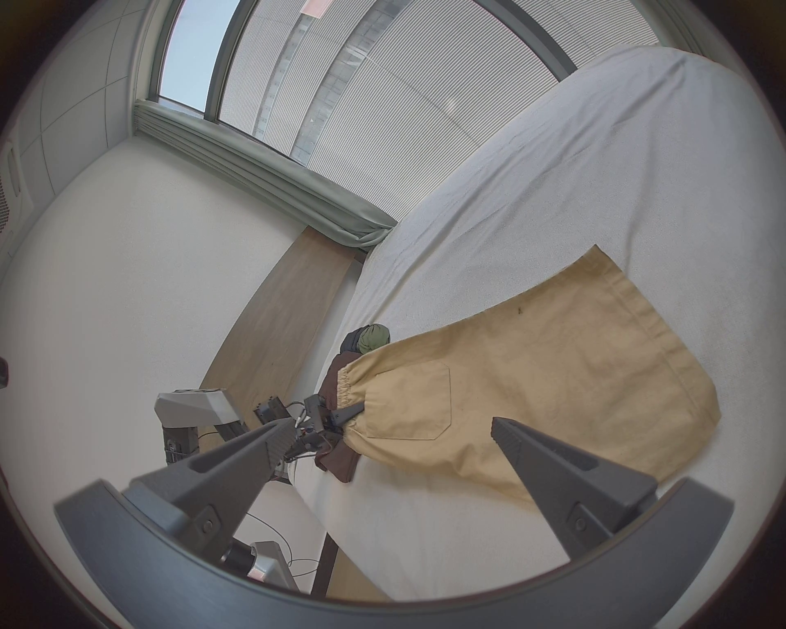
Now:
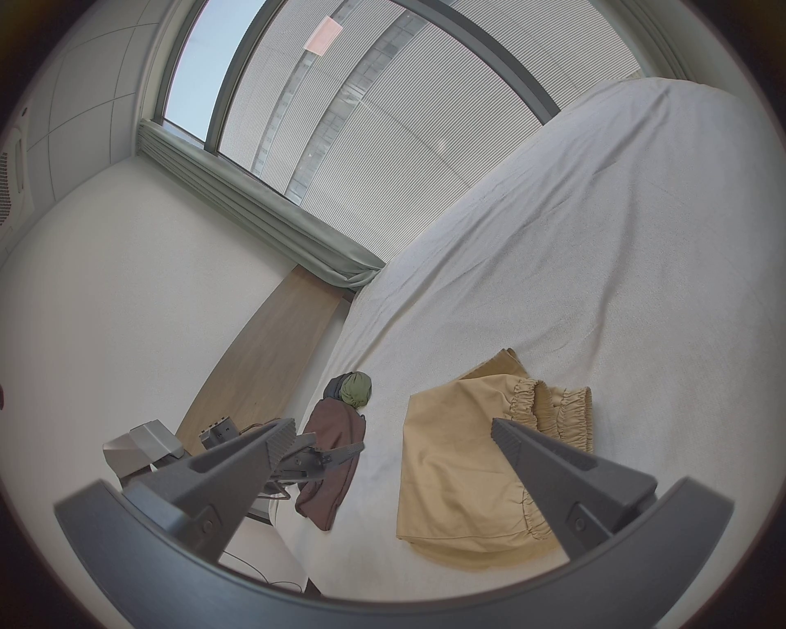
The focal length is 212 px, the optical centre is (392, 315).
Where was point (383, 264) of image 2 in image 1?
[395, 223]
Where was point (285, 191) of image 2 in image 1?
[290, 153]
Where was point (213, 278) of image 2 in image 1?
[222, 244]
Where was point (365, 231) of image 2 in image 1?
[376, 189]
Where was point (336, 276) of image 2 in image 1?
[347, 236]
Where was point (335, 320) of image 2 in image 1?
[347, 279]
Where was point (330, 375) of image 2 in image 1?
[346, 330]
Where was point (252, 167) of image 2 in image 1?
[254, 132]
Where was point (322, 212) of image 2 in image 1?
[331, 172]
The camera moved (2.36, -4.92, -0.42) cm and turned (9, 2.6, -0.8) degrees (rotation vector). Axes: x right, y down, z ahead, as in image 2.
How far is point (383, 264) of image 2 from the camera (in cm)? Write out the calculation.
In image 1: (395, 223)
Lens distortion: small
Without the rotation = (395, 223) rotated by (-9, -2.6, 0.8) degrees = (386, 260)
Shift in y = 260 - 264 = -4 px, too small to triangulate
Depth ~ 143.5 cm
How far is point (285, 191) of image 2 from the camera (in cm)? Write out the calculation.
In image 1: (290, 153)
Lens distortion: too large to triangulate
Depth ~ 121.3 cm
